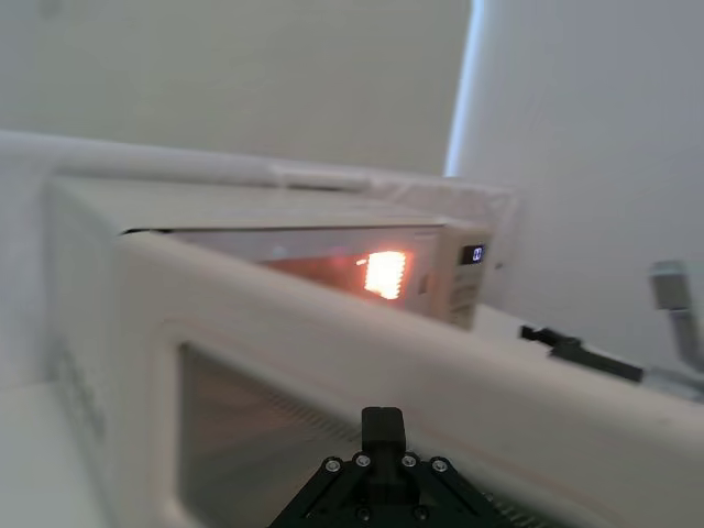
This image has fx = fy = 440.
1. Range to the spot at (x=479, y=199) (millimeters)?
1019
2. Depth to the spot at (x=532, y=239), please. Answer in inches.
43.5
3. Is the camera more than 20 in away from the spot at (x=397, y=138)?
Yes.
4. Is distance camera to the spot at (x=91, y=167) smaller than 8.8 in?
No.
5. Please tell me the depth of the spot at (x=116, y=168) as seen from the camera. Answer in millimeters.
522
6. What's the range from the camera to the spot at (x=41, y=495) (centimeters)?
38.7
